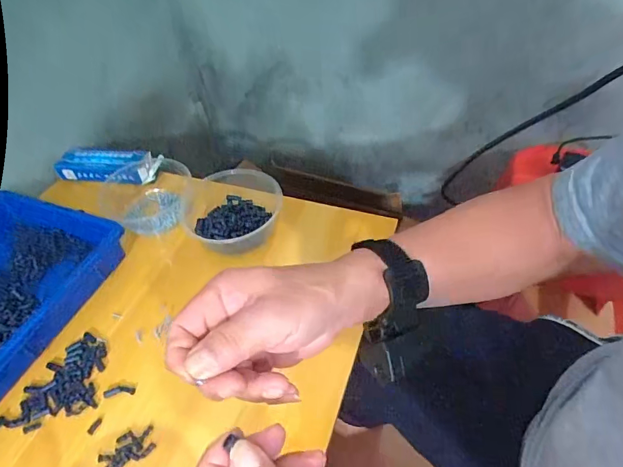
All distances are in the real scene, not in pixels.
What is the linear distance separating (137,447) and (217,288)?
0.259 m

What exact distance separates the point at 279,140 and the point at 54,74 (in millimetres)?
489

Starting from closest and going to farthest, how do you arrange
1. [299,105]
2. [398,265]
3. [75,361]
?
[398,265] < [75,361] < [299,105]

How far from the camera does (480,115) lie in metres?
0.778

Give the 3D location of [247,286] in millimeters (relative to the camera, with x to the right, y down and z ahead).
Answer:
(-41, 34, 259)

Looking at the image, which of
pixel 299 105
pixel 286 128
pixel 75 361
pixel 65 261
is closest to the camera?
pixel 75 361

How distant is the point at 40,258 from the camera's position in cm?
54.9

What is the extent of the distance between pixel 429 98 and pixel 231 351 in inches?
23.79

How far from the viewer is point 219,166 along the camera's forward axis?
104.9 cm

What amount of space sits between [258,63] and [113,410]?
0.544 m

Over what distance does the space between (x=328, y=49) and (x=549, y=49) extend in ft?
1.204

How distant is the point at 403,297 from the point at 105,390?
352mm

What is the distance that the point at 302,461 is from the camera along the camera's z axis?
0.232 meters

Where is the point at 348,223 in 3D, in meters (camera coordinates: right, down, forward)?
(0.055, -0.015, 0.601)

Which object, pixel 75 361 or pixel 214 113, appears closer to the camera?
pixel 75 361

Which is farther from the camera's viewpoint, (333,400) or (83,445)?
(333,400)

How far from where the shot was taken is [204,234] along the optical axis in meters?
0.538

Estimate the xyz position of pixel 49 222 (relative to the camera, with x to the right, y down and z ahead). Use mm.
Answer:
(-365, -15, 568)

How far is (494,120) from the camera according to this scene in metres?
0.801

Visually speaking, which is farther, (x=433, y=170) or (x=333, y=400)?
(x=433, y=170)

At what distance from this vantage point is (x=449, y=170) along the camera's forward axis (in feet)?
3.020

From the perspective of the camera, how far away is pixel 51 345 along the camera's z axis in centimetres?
48.8

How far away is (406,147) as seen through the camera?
852mm
